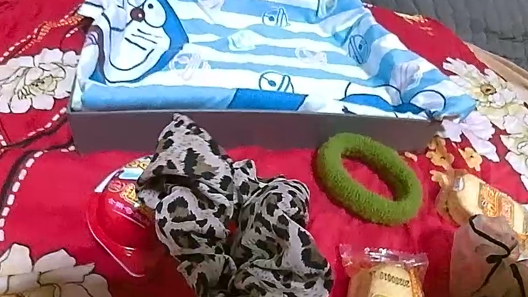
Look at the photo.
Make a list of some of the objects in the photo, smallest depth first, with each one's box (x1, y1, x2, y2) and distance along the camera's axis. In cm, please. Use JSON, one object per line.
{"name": "gray box", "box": [69, 104, 440, 154], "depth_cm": 21.7}
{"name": "green fuzzy ring", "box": [316, 133, 422, 226], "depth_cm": 22.2}

